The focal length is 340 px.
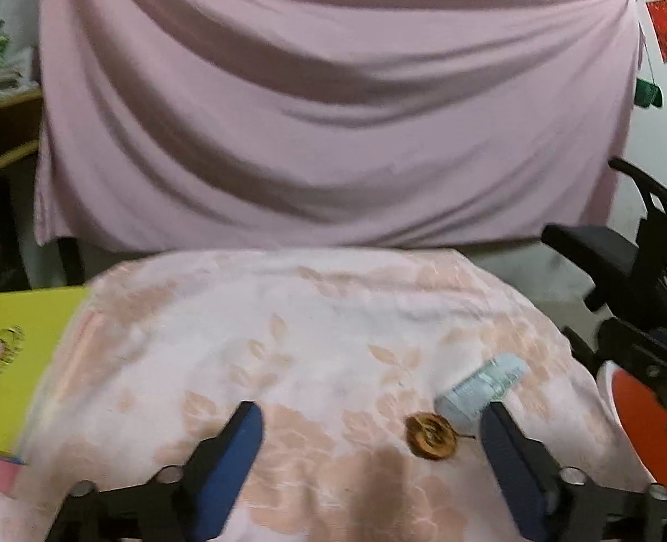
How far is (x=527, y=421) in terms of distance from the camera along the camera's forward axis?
0.149 metres

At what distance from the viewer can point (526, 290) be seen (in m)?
1.254

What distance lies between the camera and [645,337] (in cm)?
9.5

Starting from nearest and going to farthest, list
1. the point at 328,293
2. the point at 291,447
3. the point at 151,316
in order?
the point at 291,447
the point at 151,316
the point at 328,293

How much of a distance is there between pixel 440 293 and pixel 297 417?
13.1 cm

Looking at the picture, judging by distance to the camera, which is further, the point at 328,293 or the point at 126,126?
the point at 126,126

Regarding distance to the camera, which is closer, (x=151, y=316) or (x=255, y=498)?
(x=255, y=498)

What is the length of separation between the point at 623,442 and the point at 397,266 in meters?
0.199

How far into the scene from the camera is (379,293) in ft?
0.695

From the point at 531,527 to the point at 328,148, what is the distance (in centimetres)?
84.9

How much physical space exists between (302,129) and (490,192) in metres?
0.572

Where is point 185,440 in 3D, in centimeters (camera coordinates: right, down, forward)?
(-6.5, 6.9, 12.1)

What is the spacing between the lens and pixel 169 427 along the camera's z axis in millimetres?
124

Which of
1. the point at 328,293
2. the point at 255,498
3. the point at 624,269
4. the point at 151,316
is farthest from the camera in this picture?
the point at 624,269

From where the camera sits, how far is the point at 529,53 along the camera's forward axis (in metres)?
0.728

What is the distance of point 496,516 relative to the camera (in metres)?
0.101

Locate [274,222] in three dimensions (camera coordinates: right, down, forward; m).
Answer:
(-0.156, -0.128, 0.879)

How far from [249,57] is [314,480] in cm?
82.8

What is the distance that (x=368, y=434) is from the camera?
0.138m

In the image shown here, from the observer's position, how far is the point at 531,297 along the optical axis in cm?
128.4

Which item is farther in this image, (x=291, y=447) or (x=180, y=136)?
(x=180, y=136)

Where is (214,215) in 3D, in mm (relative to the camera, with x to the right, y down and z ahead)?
(-308, -150, 831)

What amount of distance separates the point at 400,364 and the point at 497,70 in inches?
37.51
